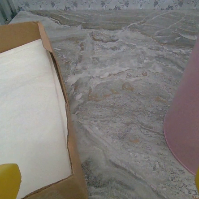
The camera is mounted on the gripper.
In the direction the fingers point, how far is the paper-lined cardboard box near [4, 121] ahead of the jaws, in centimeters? 7.6 cm.
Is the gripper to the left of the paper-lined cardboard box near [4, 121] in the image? No.
